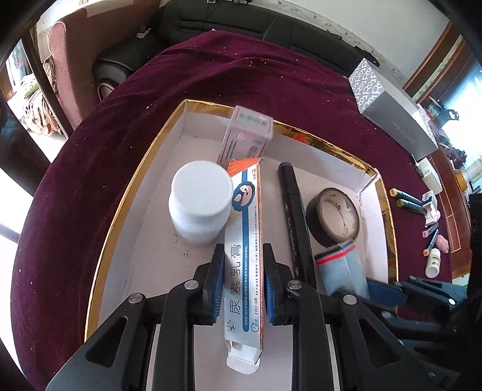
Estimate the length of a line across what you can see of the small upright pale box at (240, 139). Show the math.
Physical span ~ 3.1 cm
Edges: (225, 133), (264, 148)
Apparent span = sqrt((264 - 225)**2 + (148 - 133)**2) = 42 px
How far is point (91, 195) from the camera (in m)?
0.11
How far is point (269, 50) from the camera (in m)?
0.35
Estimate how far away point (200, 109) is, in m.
0.14
